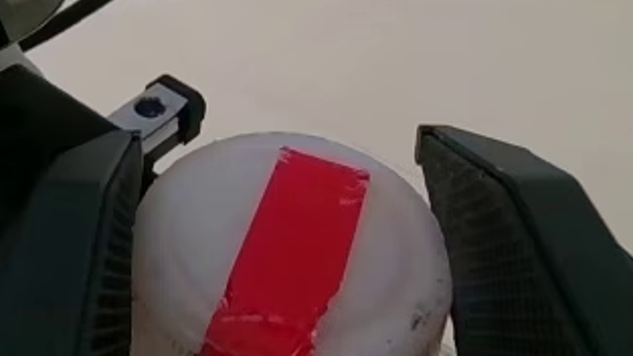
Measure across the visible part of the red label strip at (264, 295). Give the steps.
Real size ~ 1.0 cm
Opposite edges: (228, 284), (322, 315)
Apparent size = sqrt((322 - 228)**2 + (315 - 284)**2) = 99 px
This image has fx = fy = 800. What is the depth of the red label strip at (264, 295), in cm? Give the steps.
Distance from the camera = focal length * real size / apparent size = 800 * 1.0 / 99 = 8.1 cm
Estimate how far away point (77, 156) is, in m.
0.09
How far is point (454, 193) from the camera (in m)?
0.09
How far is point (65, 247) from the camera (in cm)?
7.1
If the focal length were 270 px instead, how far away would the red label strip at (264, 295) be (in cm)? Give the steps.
Distance from the camera = focal length * real size / apparent size = 270 * 1.0 / 99 = 2.7 cm
